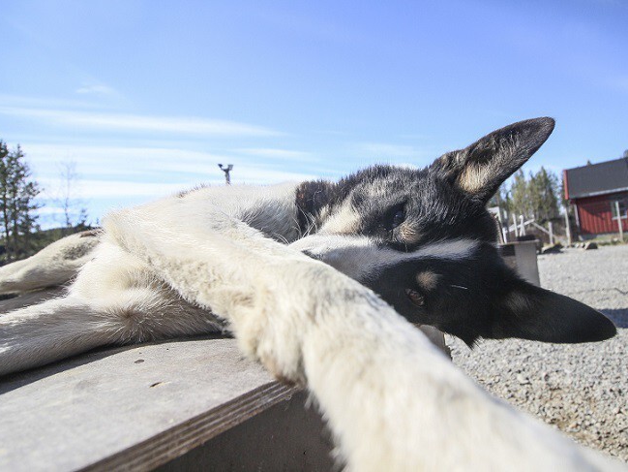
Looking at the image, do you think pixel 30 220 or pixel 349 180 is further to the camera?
pixel 30 220

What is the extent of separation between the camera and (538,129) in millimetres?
2367

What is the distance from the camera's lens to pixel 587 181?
41.8 m

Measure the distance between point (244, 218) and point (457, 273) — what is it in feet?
4.20

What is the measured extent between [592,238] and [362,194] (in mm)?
42295

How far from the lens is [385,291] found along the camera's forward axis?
7.50 feet

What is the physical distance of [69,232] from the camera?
103 feet

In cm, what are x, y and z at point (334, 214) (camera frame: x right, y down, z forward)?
(13, -14, 285)

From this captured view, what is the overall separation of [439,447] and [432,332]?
2215mm

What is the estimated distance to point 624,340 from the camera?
6761 mm

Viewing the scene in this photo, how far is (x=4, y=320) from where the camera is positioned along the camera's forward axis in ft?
6.52

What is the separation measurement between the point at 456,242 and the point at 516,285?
43cm

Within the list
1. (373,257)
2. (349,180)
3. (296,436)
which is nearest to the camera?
(296,436)

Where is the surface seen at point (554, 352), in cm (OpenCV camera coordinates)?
(353, 170, 644)

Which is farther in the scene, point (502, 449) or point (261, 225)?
point (261, 225)

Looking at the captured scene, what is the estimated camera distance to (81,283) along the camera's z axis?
2.72 m

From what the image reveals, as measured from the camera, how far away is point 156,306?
7.57 ft

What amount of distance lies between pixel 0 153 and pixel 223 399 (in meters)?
38.1

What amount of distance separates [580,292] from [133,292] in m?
11.8

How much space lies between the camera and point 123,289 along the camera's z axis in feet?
7.93

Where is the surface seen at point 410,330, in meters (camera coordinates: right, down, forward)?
(0.22, 0.22, 1.00)

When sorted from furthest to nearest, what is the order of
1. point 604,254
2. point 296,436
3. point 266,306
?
point 604,254, point 296,436, point 266,306

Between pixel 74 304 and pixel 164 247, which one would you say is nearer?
pixel 164 247
